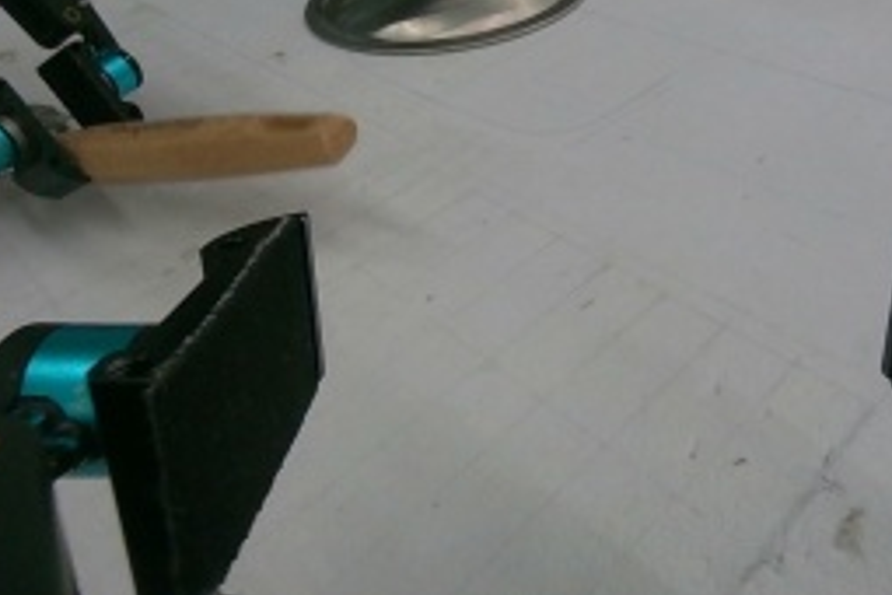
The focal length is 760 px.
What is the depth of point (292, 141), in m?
0.219
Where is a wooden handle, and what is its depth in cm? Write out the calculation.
Position in the image: (250, 145)
Opposite edges: (206, 117), (211, 176)
Size in the image = √((211 − 206)² + (176 − 117)²) = 59 px
Physical size ≈ 1.8 cm
Depth = focal length × physical size / size in the image = 760 × 1.8 / 59 = 23.2 cm
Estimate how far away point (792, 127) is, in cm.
26.8
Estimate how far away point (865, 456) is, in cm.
16.4
